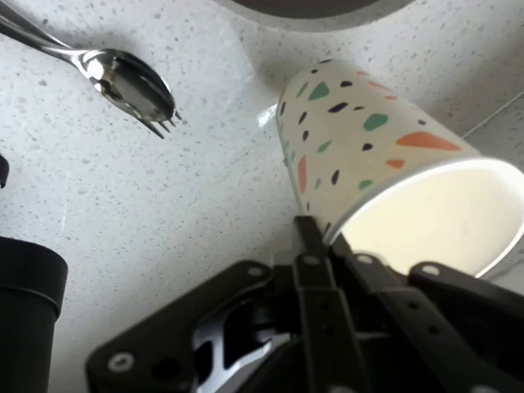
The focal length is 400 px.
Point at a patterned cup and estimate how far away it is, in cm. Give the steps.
Pixel: (422, 201)
Edge pixels: (277, 114), (502, 257)
Span in the image = sqrt((502 - 277)^2 + (257 - 114)^2) = 267 px
Physical span: about 12.6 cm
Distance = focal length * physical span / span in the image = 400 * 12.6 / 267 = 18.9 cm
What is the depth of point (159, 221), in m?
0.324
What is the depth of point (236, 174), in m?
0.301
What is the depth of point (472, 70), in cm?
26.6
